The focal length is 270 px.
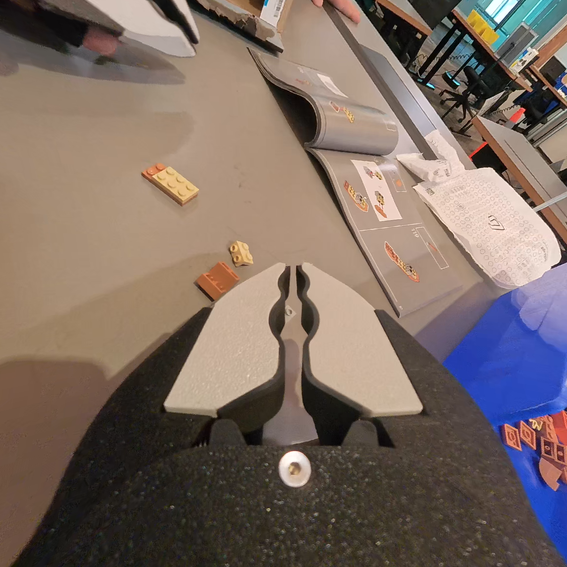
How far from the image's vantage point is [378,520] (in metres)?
0.043

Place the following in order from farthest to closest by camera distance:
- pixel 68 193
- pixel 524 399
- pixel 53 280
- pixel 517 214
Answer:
pixel 517 214 → pixel 68 193 → pixel 53 280 → pixel 524 399

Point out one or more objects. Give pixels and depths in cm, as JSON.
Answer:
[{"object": "brown plate", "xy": [153, 170], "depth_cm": 17.9}, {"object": "crumpled white paper bag", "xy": [491, 222], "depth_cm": 34.8}, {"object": "blue bin", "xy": [526, 346], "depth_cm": 14.3}, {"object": "grey table", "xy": [80, 243], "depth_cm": 14.4}, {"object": "open instruction booklet", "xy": [388, 208], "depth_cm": 28.6}]

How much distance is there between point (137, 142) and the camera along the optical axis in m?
0.189

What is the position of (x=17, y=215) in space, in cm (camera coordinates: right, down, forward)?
(-13.1, -3.3, 13.8)

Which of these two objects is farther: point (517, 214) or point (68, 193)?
point (517, 214)

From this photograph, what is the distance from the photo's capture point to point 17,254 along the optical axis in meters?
0.130

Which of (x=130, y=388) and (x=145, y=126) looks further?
(x=145, y=126)

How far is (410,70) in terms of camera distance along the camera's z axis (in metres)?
4.057

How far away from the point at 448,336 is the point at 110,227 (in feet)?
0.911

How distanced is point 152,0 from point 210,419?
27.1 centimetres

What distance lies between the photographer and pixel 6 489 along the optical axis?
9.7 centimetres

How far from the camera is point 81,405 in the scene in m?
0.115

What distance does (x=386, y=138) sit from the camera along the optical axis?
0.305 metres

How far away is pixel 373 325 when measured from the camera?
0.289ft

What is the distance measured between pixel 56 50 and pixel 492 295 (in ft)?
1.525

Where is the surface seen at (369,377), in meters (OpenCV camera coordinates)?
(0.023, 0.026, 0.070)

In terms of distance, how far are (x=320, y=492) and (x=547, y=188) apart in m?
1.965
